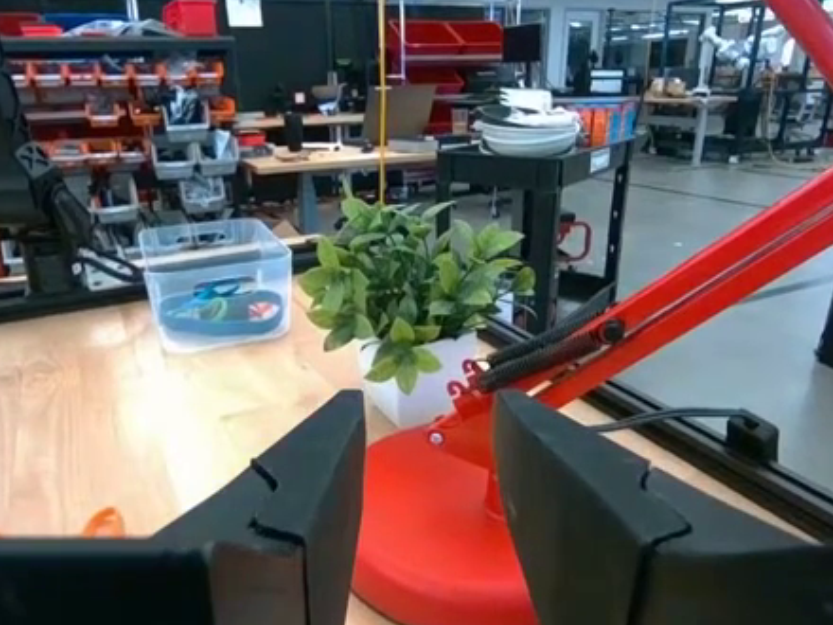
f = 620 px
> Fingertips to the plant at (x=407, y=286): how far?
0.281 m
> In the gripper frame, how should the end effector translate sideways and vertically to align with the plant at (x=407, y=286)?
right: 0.014 m and down: 0.068 m
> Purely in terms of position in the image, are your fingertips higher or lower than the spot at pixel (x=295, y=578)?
higher
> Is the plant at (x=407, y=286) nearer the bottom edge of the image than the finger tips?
no
